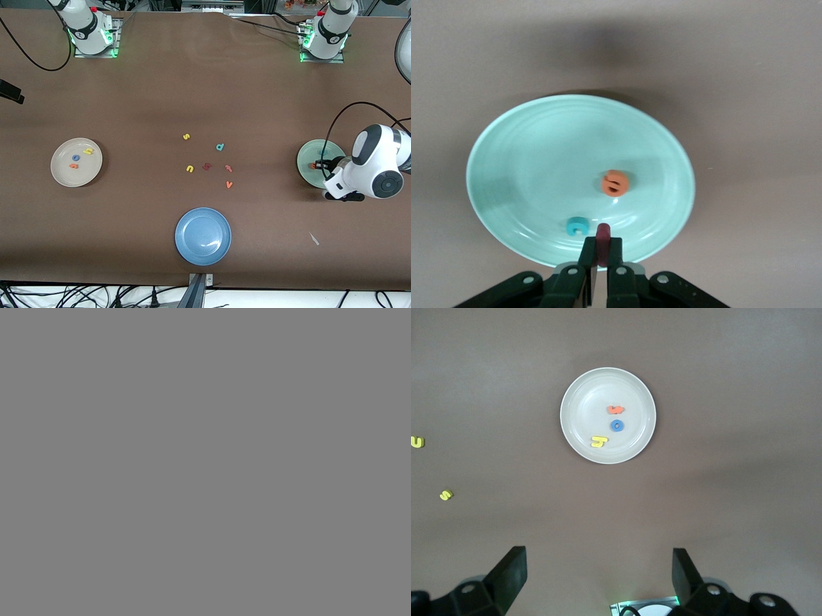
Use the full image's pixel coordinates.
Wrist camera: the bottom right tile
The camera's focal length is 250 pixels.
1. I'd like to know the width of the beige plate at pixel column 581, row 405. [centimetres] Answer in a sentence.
Side to side, the width of the beige plate at pixel column 581, row 405 is about 20.0 cm.
